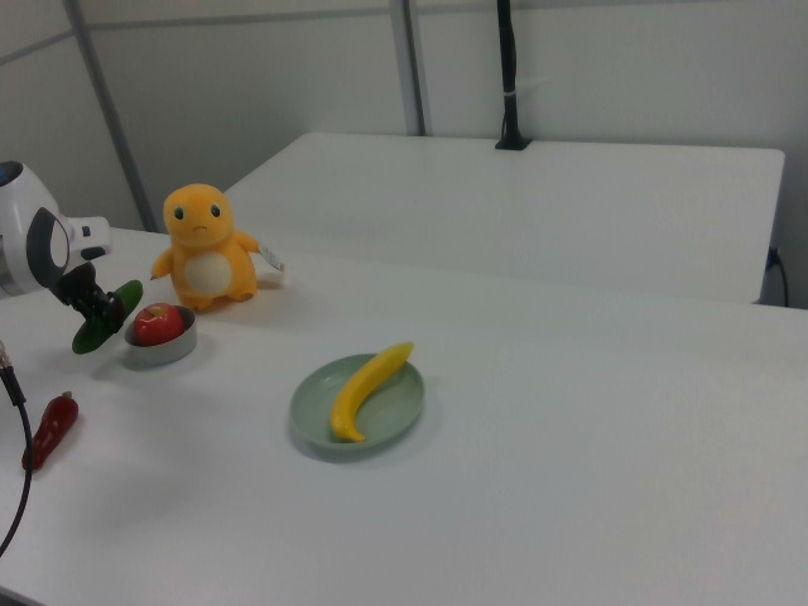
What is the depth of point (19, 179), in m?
1.01
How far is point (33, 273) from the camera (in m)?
1.00
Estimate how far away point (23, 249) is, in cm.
98.6
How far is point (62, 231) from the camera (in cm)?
106.1
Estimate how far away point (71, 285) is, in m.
1.17
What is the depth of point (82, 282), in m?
1.18
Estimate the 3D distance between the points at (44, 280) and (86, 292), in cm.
18.8
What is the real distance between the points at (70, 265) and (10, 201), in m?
0.15
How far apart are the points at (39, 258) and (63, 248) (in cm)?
5.6
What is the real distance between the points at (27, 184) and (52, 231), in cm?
7.1
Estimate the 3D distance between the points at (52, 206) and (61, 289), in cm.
15.1
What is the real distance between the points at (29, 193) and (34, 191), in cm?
1.2
